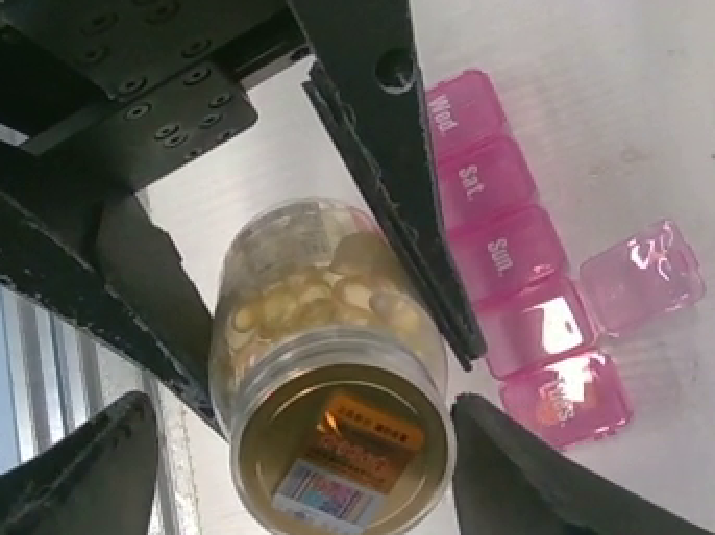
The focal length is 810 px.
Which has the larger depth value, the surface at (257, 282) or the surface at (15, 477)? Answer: the surface at (257, 282)
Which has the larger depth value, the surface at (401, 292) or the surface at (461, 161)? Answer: the surface at (461, 161)
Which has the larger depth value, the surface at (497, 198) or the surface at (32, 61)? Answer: the surface at (497, 198)
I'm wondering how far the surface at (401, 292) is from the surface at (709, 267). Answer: 17.3cm
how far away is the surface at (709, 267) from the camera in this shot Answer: 29.5cm
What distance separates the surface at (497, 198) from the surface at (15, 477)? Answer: 22.8cm
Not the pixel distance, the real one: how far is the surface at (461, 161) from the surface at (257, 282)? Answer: 14.9cm
